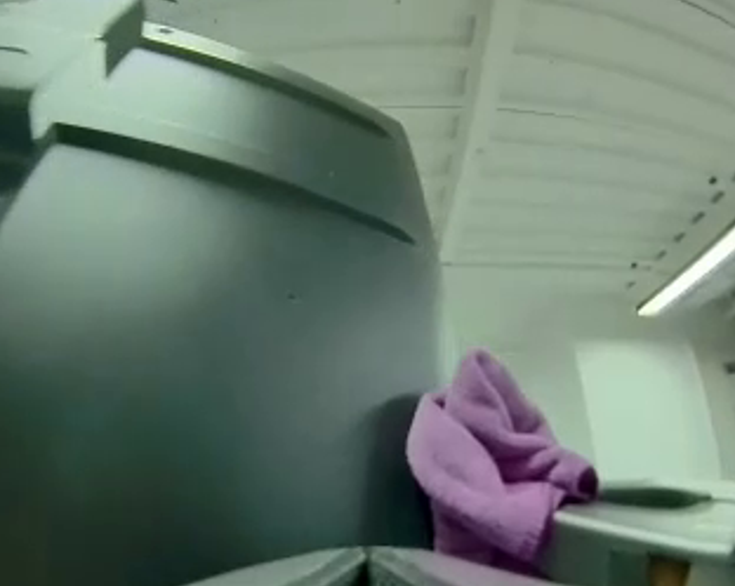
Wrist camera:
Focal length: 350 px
Comparing the surface at column 208, row 321 and the surface at column 314, row 142, the smaller distance from the camera belongs to the surface at column 208, row 321.
The surface at column 599, row 431 is at a depth of 2.60 m.
From the lens, the surface at column 78, row 349 is about 0.11 m away.
Looking through the camera, the surface at column 335, row 74 is about 1.51 m away.
Between the surface at column 500, row 262 and the surface at column 604, row 83, the one lying at greater depth is the surface at column 500, row 262.
